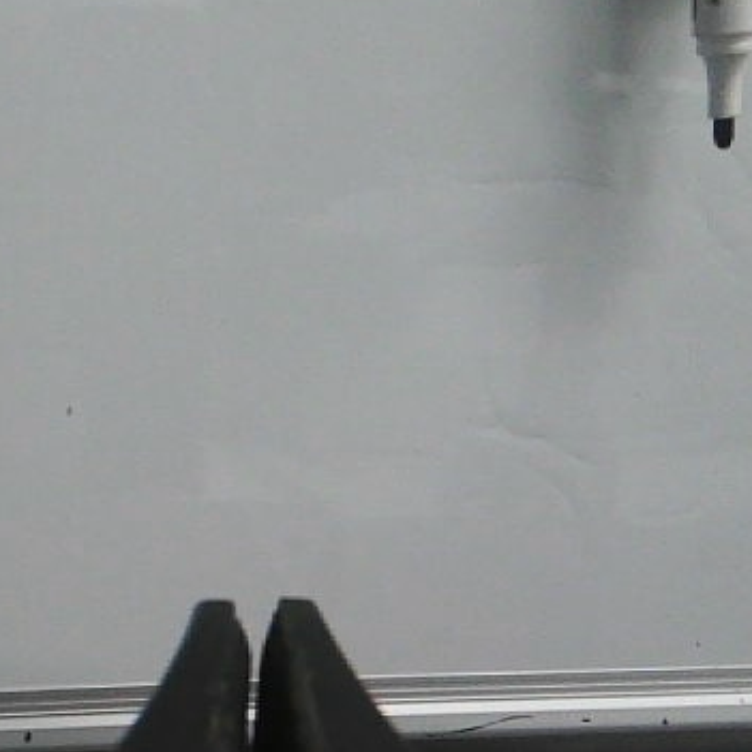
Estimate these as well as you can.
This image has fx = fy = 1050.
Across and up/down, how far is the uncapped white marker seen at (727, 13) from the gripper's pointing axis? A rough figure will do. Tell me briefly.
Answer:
You'd move 11 cm to the right and 6 cm up.
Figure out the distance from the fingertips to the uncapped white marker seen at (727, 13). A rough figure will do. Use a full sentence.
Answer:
The gap between the jaw tips and the uncapped white marker seen at (727, 13) is about 20 cm.
